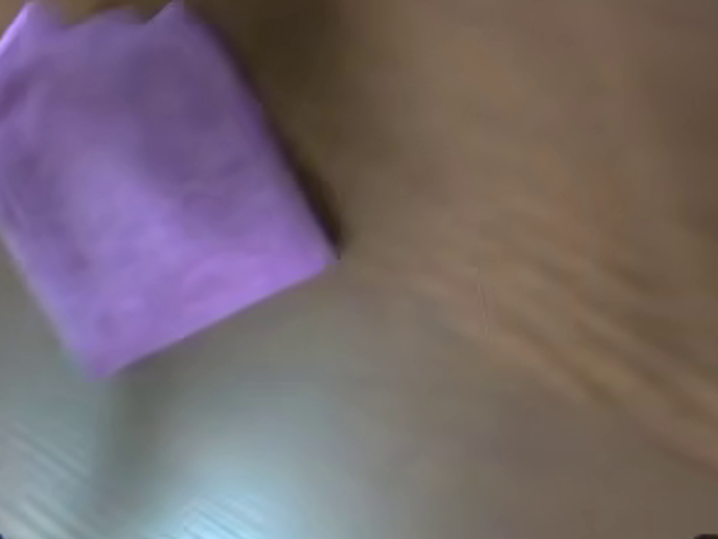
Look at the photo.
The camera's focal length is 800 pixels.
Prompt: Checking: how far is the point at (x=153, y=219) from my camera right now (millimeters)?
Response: Maybe 349 mm.

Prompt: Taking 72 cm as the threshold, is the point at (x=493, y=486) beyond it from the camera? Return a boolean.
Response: False

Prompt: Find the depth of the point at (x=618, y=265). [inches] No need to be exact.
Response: 14 in.

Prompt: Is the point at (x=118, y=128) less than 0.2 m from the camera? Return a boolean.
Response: False

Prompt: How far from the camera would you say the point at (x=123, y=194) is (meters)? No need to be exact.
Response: About 0.35 m.

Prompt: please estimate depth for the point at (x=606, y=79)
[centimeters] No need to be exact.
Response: Looks like 38 cm.

